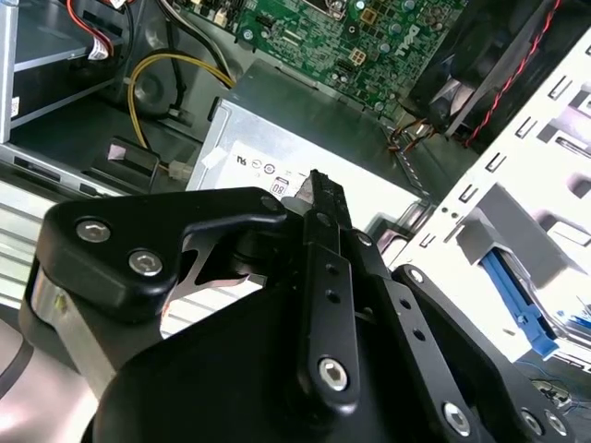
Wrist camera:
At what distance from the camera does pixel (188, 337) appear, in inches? ~2.6 inches.
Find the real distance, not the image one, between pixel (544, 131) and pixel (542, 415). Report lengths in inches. ~13.5 inches.
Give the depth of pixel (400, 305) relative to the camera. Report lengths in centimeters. ~8.9 centimeters.
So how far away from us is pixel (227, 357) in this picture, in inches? ~2.6 inches.
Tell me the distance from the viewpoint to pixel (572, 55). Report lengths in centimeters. ~16.6 centimeters.
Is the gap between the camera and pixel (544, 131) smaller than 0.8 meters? Yes.
